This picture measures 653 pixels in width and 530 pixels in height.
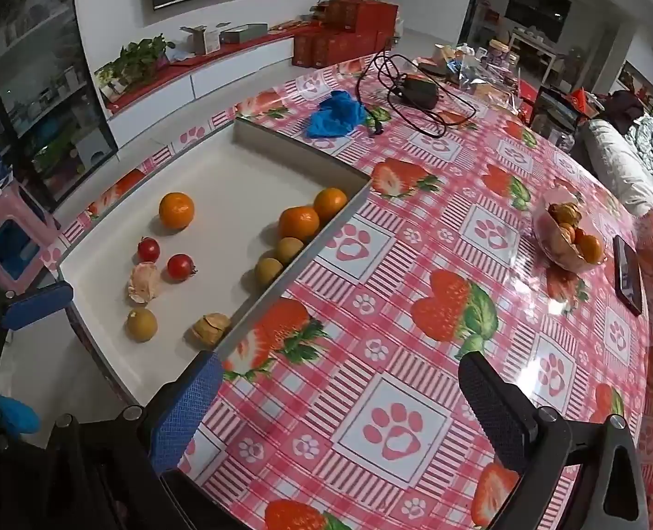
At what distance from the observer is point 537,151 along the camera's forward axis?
1.397ft

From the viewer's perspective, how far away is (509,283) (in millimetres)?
258

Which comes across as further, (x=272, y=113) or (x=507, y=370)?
(x=272, y=113)

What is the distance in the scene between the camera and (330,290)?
243mm

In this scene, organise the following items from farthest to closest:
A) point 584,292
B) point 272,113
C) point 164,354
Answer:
1. point 272,113
2. point 584,292
3. point 164,354

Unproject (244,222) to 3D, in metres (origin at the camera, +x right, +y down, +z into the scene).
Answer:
(-0.082, -0.043, 0.275)

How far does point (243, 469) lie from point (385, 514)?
109 mm

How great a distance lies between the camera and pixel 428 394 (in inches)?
7.80

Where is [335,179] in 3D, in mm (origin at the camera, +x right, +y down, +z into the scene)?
(10, -92, 299)

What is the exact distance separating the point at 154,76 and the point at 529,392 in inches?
74.73

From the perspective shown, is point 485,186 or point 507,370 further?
point 485,186

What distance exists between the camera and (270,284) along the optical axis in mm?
222

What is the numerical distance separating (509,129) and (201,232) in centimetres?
59.5

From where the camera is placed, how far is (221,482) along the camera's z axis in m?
0.152

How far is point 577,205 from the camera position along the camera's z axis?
0.281m

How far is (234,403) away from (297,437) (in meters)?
0.053

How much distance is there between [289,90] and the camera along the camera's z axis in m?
0.407

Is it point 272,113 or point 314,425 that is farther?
point 272,113

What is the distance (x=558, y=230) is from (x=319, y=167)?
285 millimetres

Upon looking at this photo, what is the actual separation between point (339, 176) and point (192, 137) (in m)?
0.205

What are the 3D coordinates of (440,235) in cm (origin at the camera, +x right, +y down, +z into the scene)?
(12.0, -3.1, 28.5)

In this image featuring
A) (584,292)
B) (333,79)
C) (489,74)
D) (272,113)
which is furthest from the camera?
(489,74)

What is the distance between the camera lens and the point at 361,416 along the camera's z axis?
0.619ft
